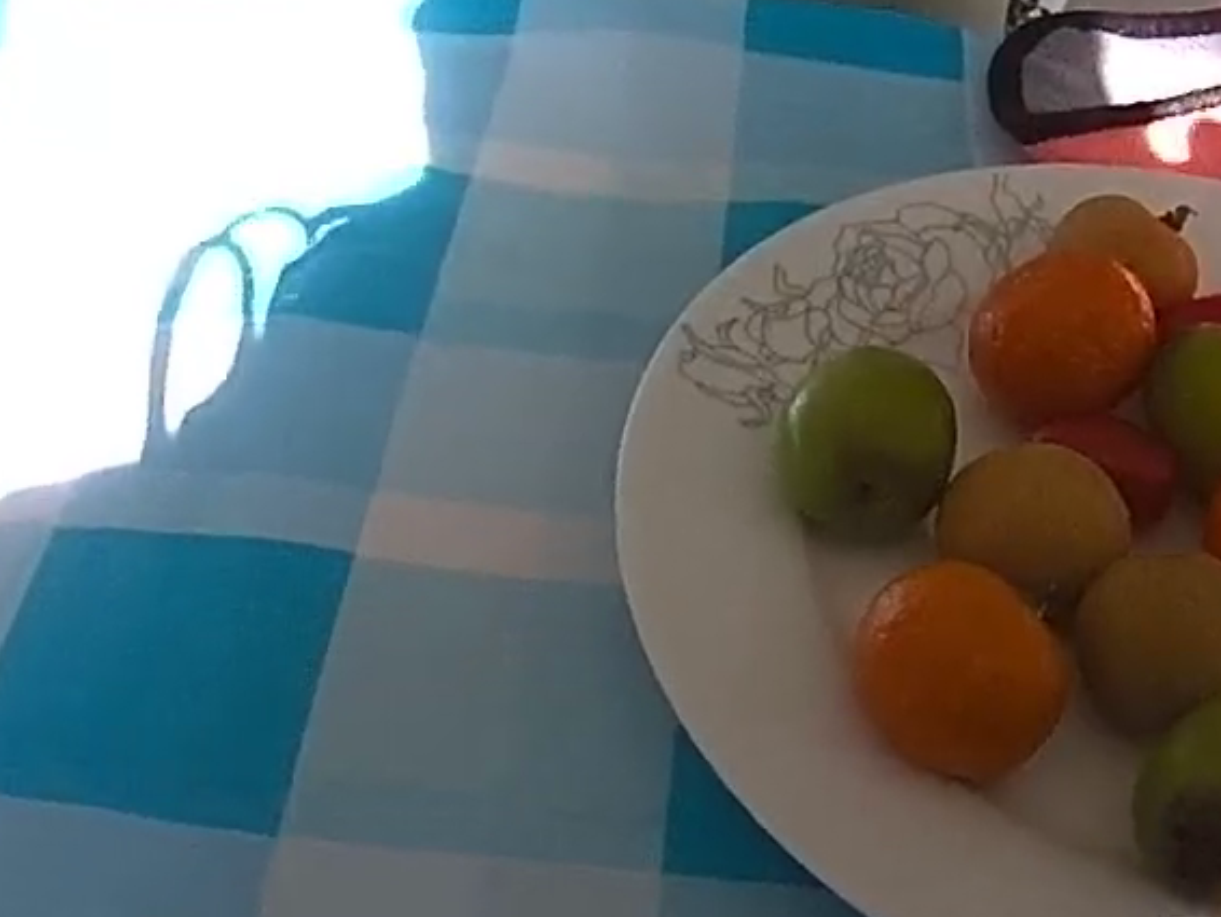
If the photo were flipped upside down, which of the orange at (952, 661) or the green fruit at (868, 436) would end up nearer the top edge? The orange
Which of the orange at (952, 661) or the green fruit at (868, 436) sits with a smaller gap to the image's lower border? The orange
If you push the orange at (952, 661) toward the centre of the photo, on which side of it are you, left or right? Right
